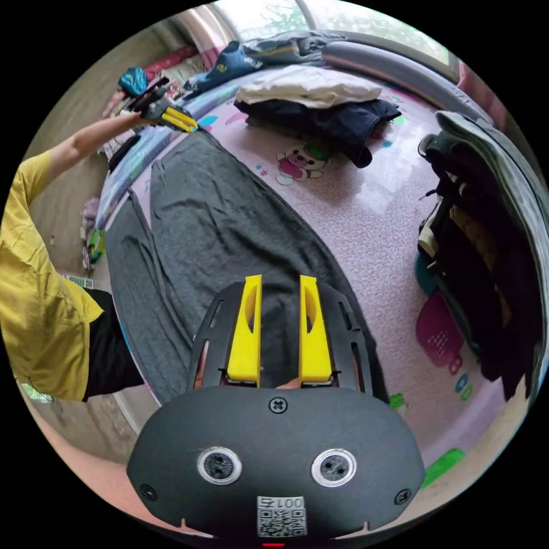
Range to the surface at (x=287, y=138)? around 33 cm
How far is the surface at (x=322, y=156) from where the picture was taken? around 30 cm
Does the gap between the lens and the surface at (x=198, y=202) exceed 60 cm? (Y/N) N
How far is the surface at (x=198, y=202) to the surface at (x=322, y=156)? around 32 cm
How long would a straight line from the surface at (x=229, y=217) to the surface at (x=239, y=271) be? around 12 cm
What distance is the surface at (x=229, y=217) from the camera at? around 31 cm
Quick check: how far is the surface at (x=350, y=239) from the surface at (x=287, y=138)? around 33 cm
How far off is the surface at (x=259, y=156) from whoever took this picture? around 34 cm
